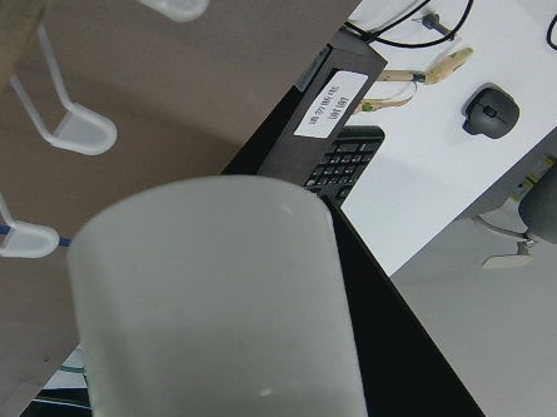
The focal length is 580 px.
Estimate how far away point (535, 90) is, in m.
0.864
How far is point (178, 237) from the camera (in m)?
0.122
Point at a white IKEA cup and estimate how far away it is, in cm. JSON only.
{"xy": [213, 318], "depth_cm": 11.6}
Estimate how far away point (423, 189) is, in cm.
94.2
